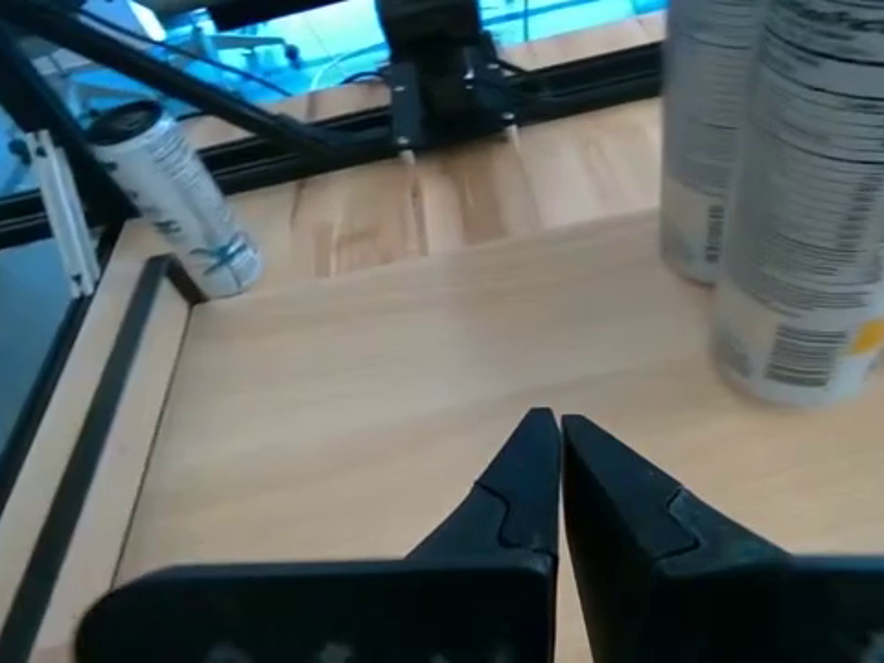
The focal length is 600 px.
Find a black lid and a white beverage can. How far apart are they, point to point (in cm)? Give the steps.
Black lid: at (124, 122), depth ≈ 41.3 cm
White beverage can: at (713, 26), depth ≈ 17.1 cm
Offset across the image ≈ 33.6 cm
Depth offset = 41.3 − 17.1 = 24.2 cm
Distance = √(offset across the image² + depth offset²) = √(33.6² + 24.2²) = 41.4 cm
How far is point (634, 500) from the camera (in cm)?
7.1
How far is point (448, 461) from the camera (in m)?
0.217
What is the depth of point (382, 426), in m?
0.231
